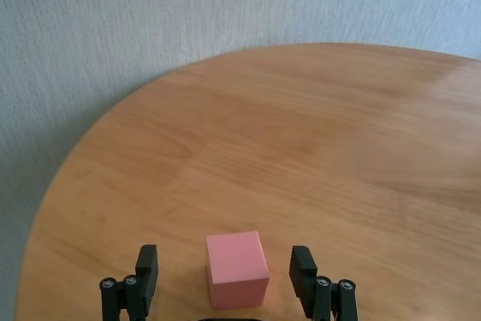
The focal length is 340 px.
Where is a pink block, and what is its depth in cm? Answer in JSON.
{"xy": [238, 276], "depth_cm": 17.3}
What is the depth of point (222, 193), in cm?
26.0
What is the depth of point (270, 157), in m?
0.292
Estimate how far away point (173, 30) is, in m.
0.393
